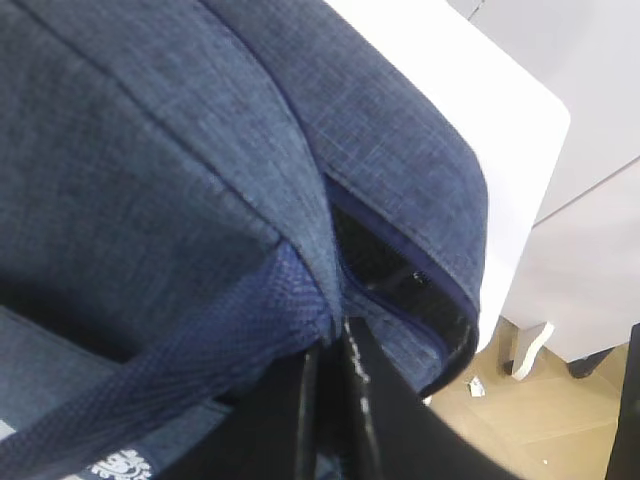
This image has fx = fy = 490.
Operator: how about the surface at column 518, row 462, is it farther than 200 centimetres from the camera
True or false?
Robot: false
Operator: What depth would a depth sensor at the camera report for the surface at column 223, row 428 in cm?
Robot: 7.8
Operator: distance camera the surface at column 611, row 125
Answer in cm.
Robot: 87.2
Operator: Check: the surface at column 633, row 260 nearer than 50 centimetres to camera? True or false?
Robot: false
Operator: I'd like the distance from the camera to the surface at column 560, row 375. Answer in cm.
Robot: 135.7
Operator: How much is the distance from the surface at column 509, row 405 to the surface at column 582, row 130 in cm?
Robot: 70.5
